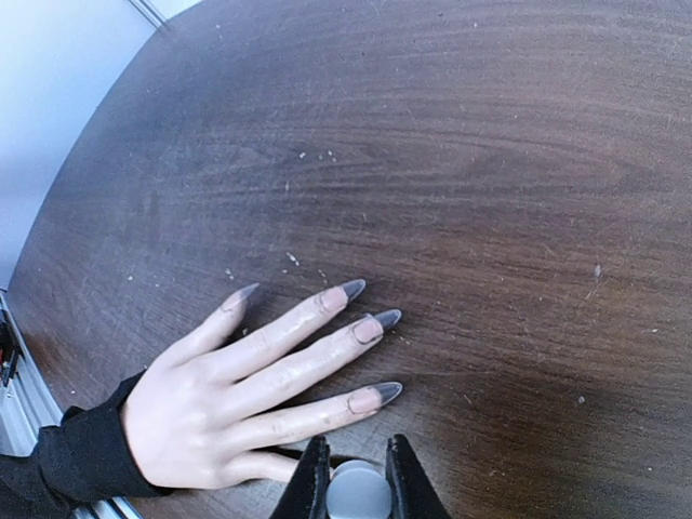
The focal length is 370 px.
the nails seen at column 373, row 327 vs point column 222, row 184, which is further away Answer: Point column 222, row 184.
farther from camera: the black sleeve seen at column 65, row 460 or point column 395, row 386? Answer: The black sleeve seen at column 65, row 460.
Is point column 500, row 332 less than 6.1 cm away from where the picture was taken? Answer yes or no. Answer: No.
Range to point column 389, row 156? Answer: Approximately 20.6 cm.
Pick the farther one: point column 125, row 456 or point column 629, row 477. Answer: Point column 125, row 456.
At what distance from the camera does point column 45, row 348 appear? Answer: Approximately 31.7 cm.
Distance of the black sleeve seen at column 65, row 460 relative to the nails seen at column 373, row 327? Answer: Approximately 21.8 cm.
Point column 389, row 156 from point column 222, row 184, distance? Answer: Approximately 13.4 cm.
